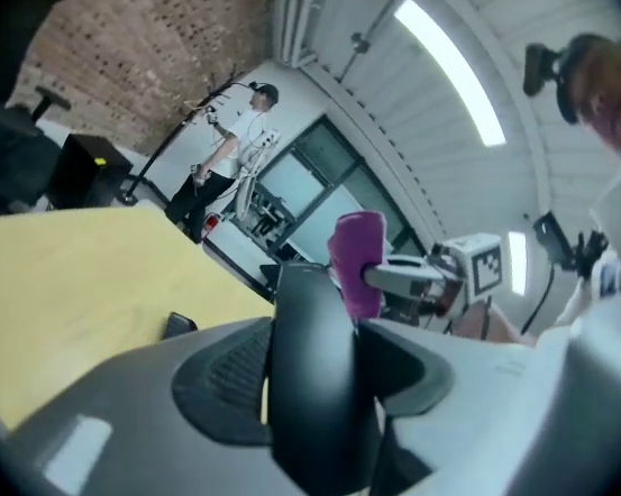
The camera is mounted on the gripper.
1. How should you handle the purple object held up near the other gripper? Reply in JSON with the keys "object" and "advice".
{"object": "purple object", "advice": "Approach slowly, grip it gently, and keep clear of the other gripper's fingers."}
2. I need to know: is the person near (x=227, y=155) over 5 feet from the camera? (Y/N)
N
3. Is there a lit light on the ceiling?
Yes, there is.
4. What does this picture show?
A tilted wide-angle view from your gripper shows a yellow surface, a purple object by another gripper, and people wearing head-mounted gear in a room with a brick wall.
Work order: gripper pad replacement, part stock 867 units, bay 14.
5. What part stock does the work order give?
The work order gives a part stock of 867 units.
